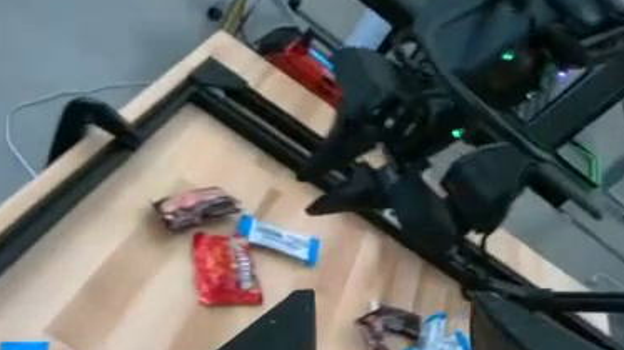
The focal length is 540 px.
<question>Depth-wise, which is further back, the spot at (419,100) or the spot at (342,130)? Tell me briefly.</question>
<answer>The spot at (342,130) is deeper.</answer>
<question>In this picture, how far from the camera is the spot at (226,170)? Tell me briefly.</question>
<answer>That's 631 mm.</answer>
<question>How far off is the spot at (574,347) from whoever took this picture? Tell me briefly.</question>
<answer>Looks like 75 mm.</answer>
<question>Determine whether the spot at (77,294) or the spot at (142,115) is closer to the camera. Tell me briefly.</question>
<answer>It's the spot at (77,294).</answer>
